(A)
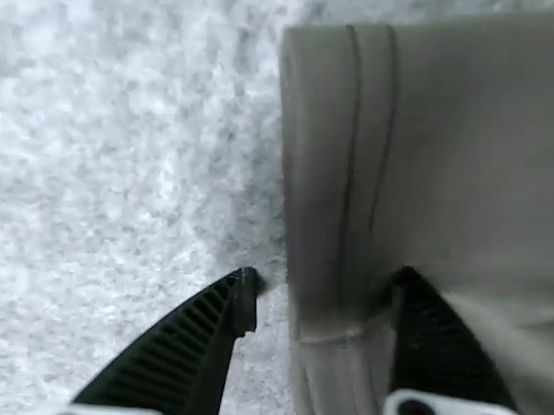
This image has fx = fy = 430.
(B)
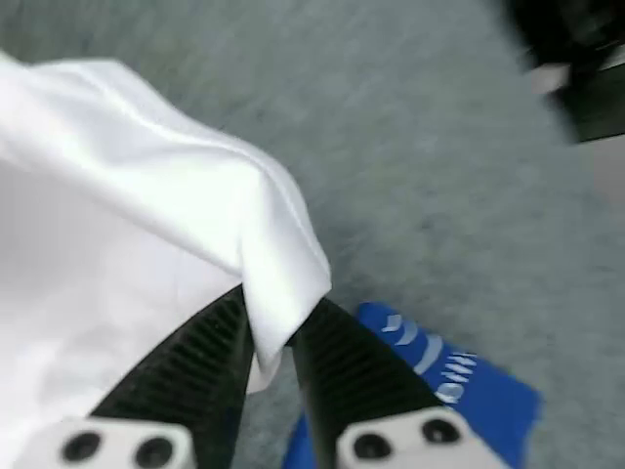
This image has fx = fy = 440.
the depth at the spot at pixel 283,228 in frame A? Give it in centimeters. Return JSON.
{"value_cm": 11.1}
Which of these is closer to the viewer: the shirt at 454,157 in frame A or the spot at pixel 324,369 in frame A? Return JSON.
{"value": "shirt at 454,157 in frame A"}
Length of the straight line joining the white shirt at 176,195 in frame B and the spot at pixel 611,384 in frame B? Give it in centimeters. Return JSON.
{"value_cm": 40.8}
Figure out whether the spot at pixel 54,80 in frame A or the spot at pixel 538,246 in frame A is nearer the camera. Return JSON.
{"value": "spot at pixel 54,80 in frame A"}
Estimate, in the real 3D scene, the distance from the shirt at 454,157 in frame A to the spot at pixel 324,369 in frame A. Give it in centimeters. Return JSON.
{"value_cm": 7.2}
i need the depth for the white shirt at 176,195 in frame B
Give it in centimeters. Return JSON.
{"value_cm": 14.2}
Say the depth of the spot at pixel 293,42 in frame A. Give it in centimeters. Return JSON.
{"value_cm": 8.5}
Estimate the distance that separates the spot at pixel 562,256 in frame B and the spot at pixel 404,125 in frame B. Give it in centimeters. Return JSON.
{"value_cm": 17.6}
